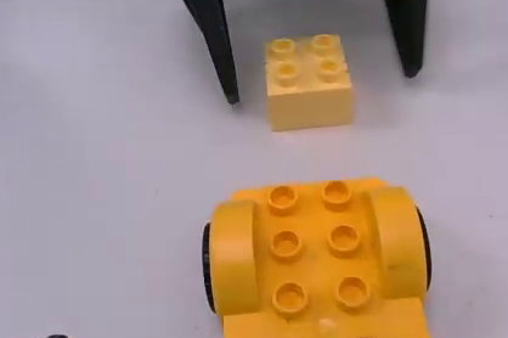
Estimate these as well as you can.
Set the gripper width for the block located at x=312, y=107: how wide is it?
3.2 centimetres.
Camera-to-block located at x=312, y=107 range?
18.4 centimetres.
